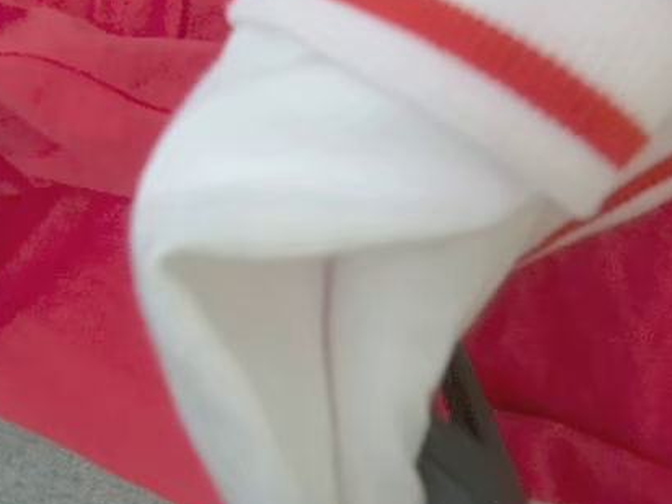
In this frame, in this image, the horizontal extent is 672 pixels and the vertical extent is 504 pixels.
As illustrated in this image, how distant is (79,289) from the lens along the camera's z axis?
16.7 centimetres

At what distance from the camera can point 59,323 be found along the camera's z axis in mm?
169

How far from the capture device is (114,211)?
164mm

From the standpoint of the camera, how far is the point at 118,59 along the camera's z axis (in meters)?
0.142

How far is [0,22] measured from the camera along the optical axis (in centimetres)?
14.8

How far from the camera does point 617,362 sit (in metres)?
0.139

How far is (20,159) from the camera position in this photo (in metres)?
0.150

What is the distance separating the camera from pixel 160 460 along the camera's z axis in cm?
16.6

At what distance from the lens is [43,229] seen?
0.552 feet
